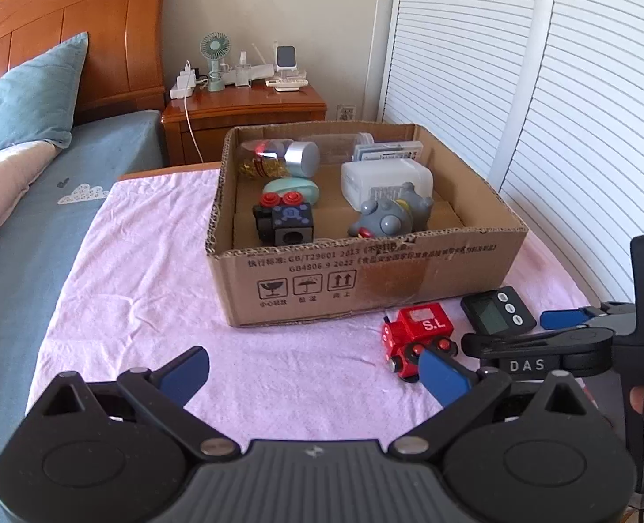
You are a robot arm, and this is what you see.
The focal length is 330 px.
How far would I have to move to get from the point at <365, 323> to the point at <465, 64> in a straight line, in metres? ~0.822 metres
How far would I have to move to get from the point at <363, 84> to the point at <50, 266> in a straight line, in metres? ~1.291 metres
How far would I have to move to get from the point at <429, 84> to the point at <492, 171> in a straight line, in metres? ~0.437 metres
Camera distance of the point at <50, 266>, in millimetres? ~384 millimetres
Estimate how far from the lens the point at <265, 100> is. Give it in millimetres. ~874 millimetres
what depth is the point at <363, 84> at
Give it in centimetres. ~124.5 centimetres
